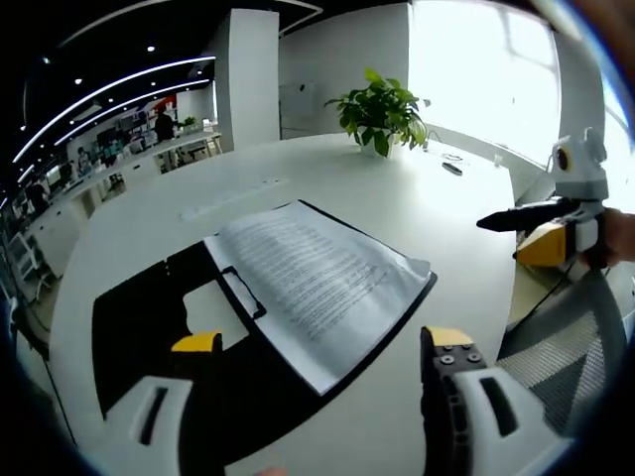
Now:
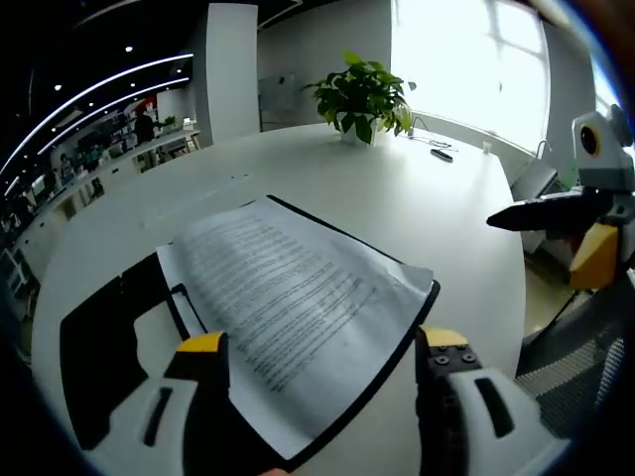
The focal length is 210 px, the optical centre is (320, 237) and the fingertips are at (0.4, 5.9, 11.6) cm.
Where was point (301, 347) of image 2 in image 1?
[333, 309]
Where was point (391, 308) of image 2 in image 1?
[398, 288]
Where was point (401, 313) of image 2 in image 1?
[405, 292]
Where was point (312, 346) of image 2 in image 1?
[340, 309]
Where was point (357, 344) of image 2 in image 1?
[372, 310]
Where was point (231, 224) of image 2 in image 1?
[271, 222]
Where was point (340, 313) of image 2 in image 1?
[360, 288]
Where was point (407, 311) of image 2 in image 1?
[410, 291]
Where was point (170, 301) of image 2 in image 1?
[220, 280]
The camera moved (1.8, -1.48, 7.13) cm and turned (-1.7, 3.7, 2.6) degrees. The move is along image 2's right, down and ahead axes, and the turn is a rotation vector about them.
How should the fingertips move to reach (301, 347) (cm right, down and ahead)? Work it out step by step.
Same point in image 1: (333, 309)
Lens distortion: too large to triangulate
Depth by eye: about 14.9 cm
Right of the camera: about -1.5 cm
Down from the camera: about 8.7 cm
From the fingertips = (right, down, depth) - fingertips = (-1.5, 8.7, 14.9) - (0.4, 5.9, 11.6) = (-1.9, 2.8, 3.3) cm
Is that point where the fingertips would close? no
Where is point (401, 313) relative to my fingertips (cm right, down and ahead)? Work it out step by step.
Same point in image 1: (405, 292)
Lens distortion: too large to triangulate
Depth by eye: about 16.7 cm
Right of the camera: about 7.2 cm
Down from the camera: about 6.7 cm
From the fingertips = (right, down, depth) - fingertips = (7.2, 6.7, 16.7) - (0.4, 5.9, 11.6) = (6.8, 0.8, 5.1) cm
Is that point where the fingertips would close? no
